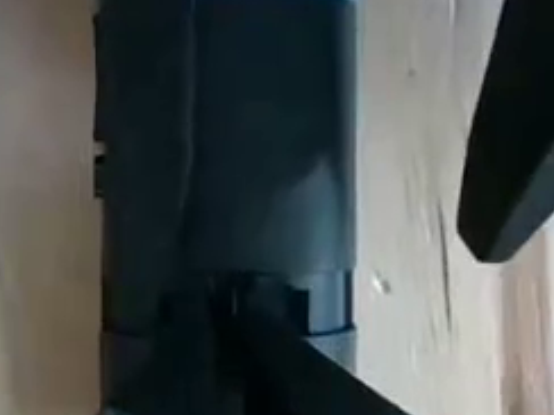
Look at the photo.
pixel (189, 60) depth value	99 mm
pixel (273, 159) to pixel (330, 96) dist	14 mm
which farther pixel (46, 148) vs pixel (126, 236)	pixel (46, 148)
estimated depth of pixel (505, 282)	146 mm
pixel (200, 289) distance to camera	106 mm
pixel (330, 96) camera range	114 mm
camera-to-pixel (273, 159) distance	109 mm
pixel (46, 148) distance from pixel (126, 236)	33 mm
